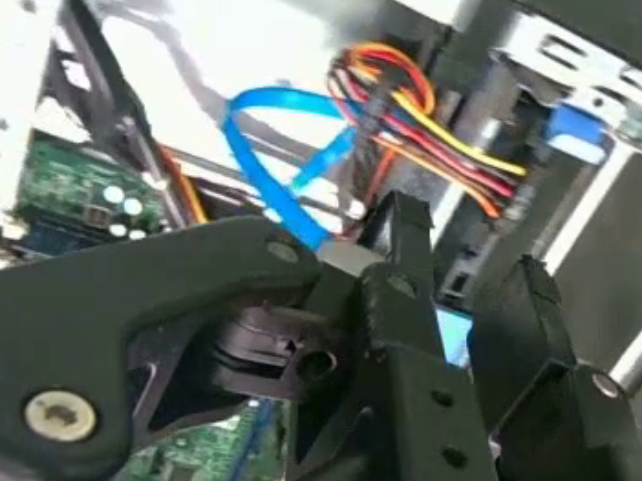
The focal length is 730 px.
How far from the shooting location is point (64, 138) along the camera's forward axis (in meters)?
0.354

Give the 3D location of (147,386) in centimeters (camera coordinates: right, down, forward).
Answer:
(-2.1, 1.8, 9.1)

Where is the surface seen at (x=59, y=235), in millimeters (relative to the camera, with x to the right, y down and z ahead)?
(-121, -2, 356)

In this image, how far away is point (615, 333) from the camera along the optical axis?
27.0 centimetres

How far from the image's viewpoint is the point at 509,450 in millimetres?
117

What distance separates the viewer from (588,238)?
12.52 inches

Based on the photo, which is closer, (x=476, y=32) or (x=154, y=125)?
(x=476, y=32)

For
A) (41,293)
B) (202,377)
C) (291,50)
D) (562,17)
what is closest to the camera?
(41,293)

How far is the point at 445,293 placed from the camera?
23.4 centimetres

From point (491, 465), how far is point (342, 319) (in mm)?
39

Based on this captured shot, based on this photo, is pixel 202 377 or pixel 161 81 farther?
pixel 161 81

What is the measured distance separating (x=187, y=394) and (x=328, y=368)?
0.070 feet

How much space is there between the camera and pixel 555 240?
226mm

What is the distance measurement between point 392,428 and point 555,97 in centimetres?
14.8

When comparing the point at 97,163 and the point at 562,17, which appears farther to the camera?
the point at 97,163

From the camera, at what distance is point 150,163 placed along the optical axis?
292mm

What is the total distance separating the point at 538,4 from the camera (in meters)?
0.174

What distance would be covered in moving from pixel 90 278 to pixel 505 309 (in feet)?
0.272

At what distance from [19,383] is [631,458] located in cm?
7.4

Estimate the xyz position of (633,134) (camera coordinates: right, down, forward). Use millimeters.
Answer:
(92, -31, 207)

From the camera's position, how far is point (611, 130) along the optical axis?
8.15 inches

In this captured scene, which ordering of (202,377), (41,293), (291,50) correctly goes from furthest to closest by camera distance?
(291,50) > (202,377) > (41,293)

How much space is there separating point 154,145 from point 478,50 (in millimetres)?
149
